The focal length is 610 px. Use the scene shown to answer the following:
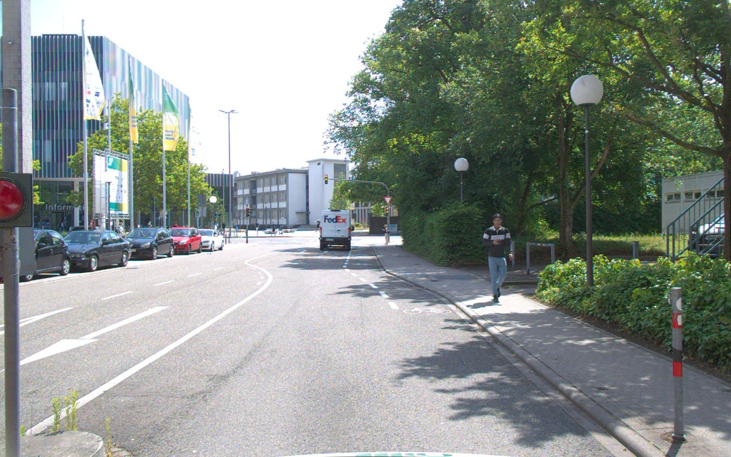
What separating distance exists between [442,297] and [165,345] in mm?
7170

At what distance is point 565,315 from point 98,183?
29699mm

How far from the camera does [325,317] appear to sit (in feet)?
34.3

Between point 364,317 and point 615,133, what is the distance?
14.9 meters

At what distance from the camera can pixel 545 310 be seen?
10.7 meters

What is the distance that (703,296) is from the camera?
23.6ft

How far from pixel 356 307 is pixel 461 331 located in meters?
3.12

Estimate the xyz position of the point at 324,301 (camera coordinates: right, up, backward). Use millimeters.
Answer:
(-980, -1518, -12767)

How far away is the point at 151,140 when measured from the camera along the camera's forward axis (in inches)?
2140

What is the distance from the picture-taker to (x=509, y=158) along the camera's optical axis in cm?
2403

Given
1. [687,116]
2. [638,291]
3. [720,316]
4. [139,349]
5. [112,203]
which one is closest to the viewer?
[720,316]

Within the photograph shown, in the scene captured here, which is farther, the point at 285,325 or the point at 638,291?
the point at 285,325

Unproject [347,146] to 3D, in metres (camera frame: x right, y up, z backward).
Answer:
(-1.62, 5.13, -42.14)

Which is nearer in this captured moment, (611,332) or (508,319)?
(611,332)

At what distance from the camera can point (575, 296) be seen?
11.1 m

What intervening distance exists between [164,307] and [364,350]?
553 cm

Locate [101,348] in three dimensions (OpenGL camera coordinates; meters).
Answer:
(-3.41, -1.49, -7.76)

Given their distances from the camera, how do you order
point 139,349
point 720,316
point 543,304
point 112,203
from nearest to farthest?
point 720,316 < point 139,349 < point 543,304 < point 112,203

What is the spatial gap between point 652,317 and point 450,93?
16.6 meters

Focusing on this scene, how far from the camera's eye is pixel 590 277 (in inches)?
454

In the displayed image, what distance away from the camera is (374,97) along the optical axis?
48.3 meters

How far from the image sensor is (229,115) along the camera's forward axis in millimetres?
73427

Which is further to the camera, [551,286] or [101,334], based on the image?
[551,286]
